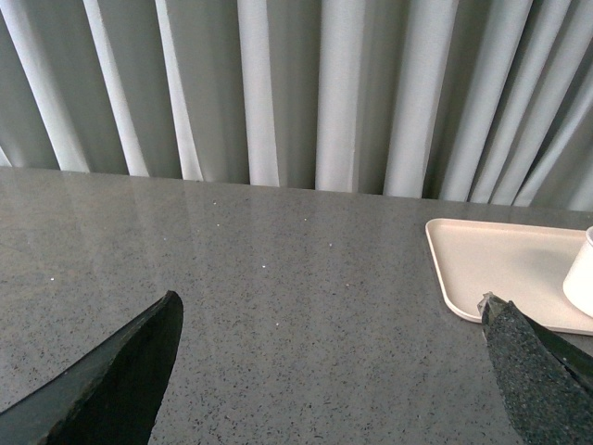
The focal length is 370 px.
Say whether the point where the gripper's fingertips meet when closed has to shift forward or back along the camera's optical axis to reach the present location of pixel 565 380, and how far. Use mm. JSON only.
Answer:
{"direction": "back", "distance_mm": 30}

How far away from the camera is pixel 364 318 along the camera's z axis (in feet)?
1.379

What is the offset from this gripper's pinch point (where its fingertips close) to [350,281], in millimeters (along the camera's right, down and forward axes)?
(62, 47, 376)

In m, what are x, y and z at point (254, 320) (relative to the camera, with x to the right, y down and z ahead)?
(-0.046, 0.103, 0.415)

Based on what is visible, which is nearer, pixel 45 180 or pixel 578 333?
pixel 578 333

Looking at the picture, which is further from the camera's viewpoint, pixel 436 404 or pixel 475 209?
pixel 475 209

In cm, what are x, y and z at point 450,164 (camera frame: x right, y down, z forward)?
(27.9, -11.4, 66.3)

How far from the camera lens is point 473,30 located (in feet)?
1.795

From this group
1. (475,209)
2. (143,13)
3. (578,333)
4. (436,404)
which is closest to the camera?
(436,404)

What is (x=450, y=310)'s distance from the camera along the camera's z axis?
0.434m

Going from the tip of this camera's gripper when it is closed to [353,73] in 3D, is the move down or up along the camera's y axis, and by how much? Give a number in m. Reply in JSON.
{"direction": "up", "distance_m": 0.263}

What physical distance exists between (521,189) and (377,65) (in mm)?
345

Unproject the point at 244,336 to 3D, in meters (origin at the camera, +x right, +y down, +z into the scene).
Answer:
(-0.055, 0.116, 0.394)

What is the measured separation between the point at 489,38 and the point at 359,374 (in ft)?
1.640

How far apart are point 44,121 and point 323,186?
21.83 inches

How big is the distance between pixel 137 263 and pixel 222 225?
0.145 metres

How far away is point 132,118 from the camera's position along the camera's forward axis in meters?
0.669

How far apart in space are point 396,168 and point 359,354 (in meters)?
0.402

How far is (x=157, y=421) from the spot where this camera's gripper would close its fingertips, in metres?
0.283

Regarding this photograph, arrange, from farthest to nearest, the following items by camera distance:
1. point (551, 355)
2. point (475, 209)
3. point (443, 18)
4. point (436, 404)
point (475, 209), point (443, 18), point (436, 404), point (551, 355)

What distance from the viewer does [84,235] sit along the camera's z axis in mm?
563

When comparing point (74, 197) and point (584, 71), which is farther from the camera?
point (74, 197)

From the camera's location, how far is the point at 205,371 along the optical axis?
0.356m

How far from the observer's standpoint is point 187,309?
43.0 cm

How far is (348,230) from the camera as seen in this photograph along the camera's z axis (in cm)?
58.9

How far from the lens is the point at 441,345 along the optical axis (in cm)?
38.8

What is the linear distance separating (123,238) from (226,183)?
10.22 inches
